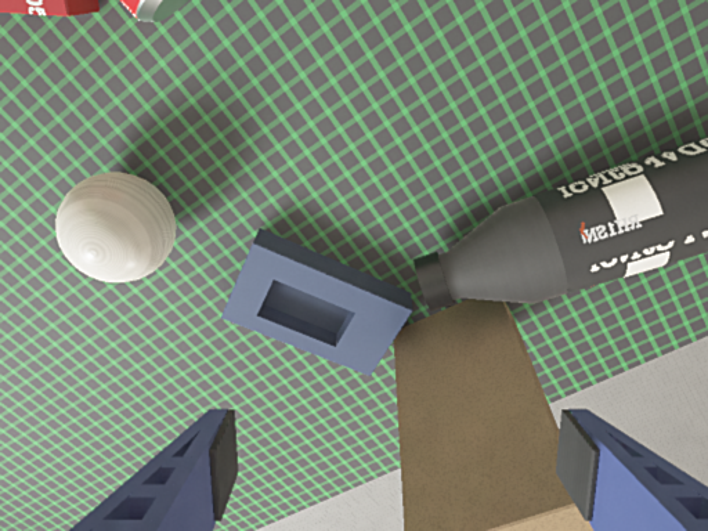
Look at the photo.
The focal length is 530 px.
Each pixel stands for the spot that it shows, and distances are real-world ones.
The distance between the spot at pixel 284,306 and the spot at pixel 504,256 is 14 cm.
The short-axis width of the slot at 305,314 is 3 cm.
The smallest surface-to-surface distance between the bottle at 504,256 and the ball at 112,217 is 13 cm.
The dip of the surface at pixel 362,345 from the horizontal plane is 0°.
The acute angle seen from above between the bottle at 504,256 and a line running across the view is 22°.
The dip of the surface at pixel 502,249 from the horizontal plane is 47°.
